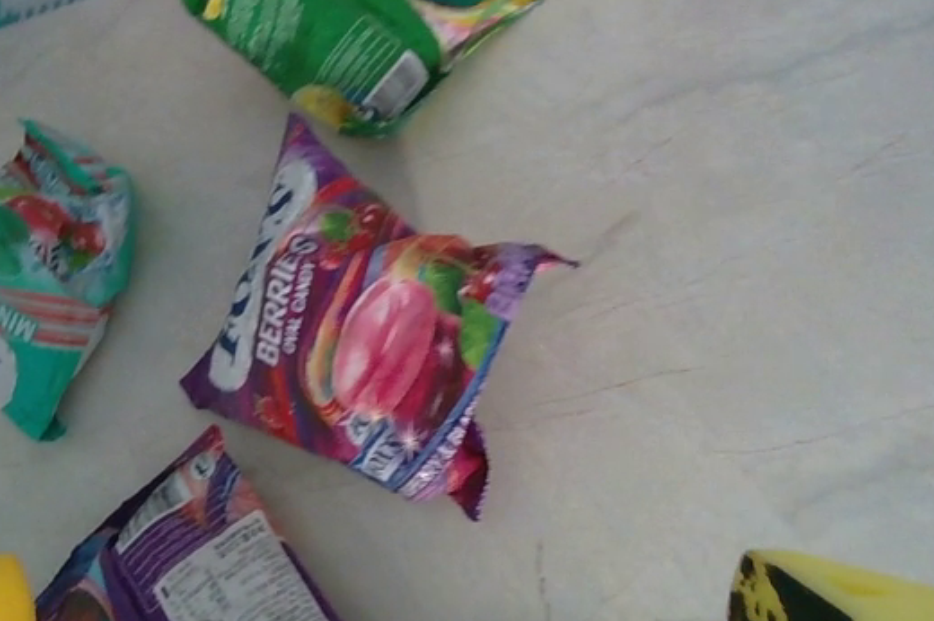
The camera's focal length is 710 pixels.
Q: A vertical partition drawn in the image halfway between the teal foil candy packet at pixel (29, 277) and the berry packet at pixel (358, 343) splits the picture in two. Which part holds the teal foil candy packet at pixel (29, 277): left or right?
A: left
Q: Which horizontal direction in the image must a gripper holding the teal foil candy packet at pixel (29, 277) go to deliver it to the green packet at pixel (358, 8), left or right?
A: right
